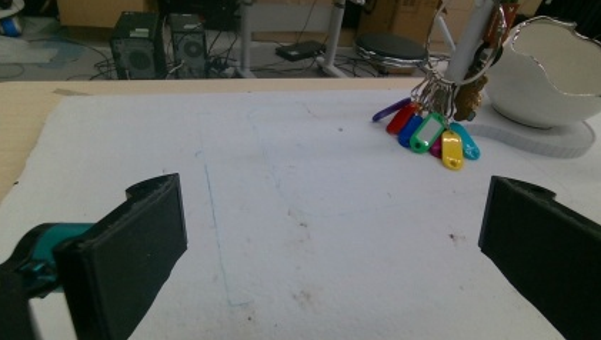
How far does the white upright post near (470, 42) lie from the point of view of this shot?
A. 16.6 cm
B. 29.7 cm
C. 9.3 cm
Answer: B. 29.7 cm
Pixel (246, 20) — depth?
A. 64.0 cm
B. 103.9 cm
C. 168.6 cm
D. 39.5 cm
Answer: C. 168.6 cm
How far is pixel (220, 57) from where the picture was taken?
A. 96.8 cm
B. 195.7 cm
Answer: B. 195.7 cm
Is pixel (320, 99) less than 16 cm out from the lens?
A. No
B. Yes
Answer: A. No
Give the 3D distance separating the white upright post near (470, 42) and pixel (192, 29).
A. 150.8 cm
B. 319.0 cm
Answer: A. 150.8 cm
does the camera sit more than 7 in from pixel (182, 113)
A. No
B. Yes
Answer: B. Yes
